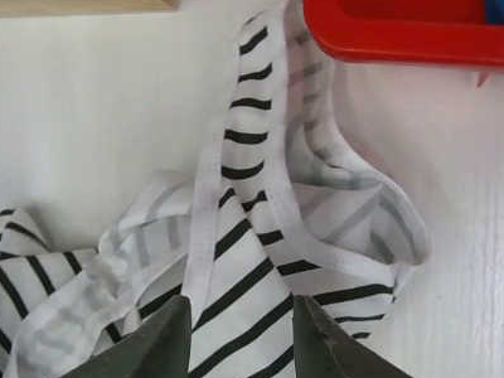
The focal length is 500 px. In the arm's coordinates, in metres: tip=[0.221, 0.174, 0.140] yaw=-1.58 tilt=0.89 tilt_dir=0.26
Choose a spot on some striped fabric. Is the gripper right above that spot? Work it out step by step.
Striped fabric: at (285, 214)
Spot straight below the gripper: (293, 279)
Offset right in the picture ~ -0.003 m
Offset up in the picture ~ 0.028 m
Picture right, in the arm's axes = (cos(yaw), sin(yaw)) = (cos(-1.58), sin(-1.58)) = (-0.009, -1.000)
Picture up, in the arm's axes = (-sin(yaw), cos(yaw)) = (1.000, -0.009)
Move = offset right * picture right + offset up * picture up = -0.003 * (-0.009, -1.000) + 0.028 * (1.000, -0.009) = (0.028, 0.003) m
New position = tip + move = (0.221, 0.174) + (0.028, 0.003) = (0.249, 0.177) m
Length of the move = sqrt(0.028**2 + 0.003**2) = 0.028 m
Lined up (within 0.02 m)? 0.028 >= 0.02, so no
